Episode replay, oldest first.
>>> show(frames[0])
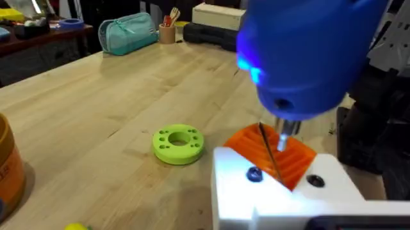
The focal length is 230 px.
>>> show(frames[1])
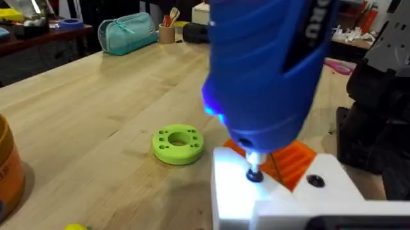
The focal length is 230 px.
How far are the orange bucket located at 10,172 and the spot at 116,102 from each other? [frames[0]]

The orange bucket located at 10,172 and the spot at 116,102 sit about 10.1 inches from each other.

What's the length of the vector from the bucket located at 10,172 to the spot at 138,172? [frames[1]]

The spot at 138,172 lies at a distance from the bucket located at 10,172 of about 6.1 inches.

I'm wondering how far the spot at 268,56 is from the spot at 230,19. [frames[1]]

The vector from the spot at 230,19 to the spot at 268,56 has a length of 0.8 inches.

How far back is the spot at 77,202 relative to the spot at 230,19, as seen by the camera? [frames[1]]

The distance from the camera to the spot at 77,202 exceeds that to the spot at 230,19 by 8.5 inches.

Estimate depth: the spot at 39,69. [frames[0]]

The spot at 39,69 appears at a camera distance of 87.1 inches.

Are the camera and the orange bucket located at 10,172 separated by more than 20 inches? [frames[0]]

no

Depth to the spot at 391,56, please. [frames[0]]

In camera coordinates, the spot at 391,56 has a depth of 13.2 inches.

